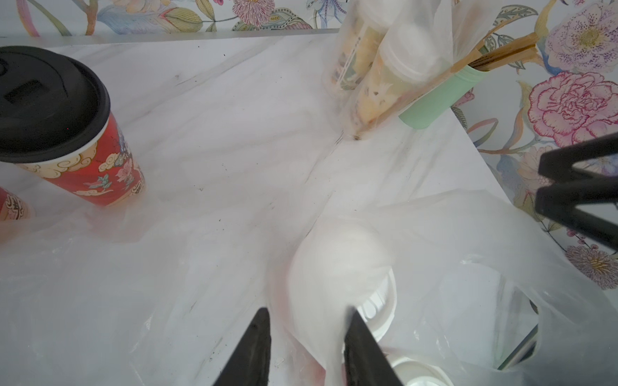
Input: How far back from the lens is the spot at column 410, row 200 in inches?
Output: 17.9 inches
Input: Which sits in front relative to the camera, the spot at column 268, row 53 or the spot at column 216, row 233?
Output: the spot at column 216, row 233
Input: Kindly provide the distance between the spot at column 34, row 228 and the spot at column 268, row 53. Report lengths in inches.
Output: 17.3 inches
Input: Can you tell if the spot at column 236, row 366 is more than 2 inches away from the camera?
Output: yes
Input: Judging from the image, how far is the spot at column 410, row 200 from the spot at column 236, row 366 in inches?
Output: 17.6 inches
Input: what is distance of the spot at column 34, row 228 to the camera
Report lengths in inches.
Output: 10.9 inches
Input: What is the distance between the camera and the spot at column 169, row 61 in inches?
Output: 16.0 inches
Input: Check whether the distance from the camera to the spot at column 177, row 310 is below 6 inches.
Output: no
